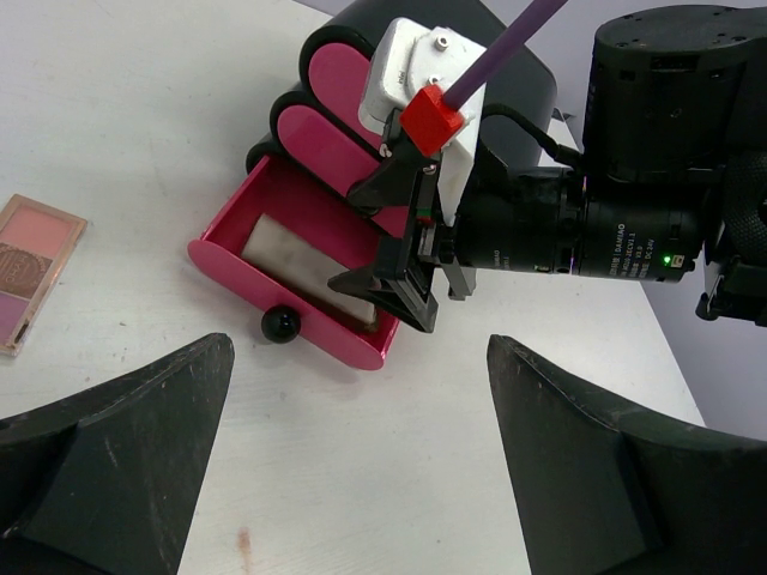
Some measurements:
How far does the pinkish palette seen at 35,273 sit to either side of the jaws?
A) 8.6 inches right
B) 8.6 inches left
B) 8.6 inches left

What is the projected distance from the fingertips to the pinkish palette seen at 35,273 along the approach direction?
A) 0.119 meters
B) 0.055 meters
A) 0.119 meters

